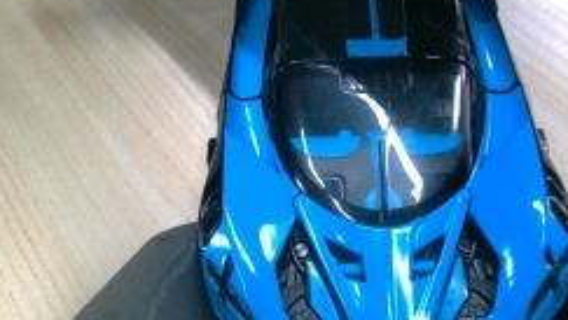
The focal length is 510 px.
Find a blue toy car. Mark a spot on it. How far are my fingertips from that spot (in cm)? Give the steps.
Where the fingertips would meet: at (378, 255), depth ≈ 11.2 cm
Blue toy car: at (384, 220), depth ≈ 8.1 cm
Forward = object depth - fingertip depth = 8.1 - 11.2 = -3.1 cm
Right of the fingertips ≈ -0.1 cm
Down from the fingertips ≈ -0.7 cm
Straight-line distance = √(forward² + right² + down²) = √((-3.1)² + (-0.1)² + (-0.7)²) = 3.2 cm
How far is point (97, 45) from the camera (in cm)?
14.9
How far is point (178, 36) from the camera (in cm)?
15.1
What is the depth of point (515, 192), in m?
0.084
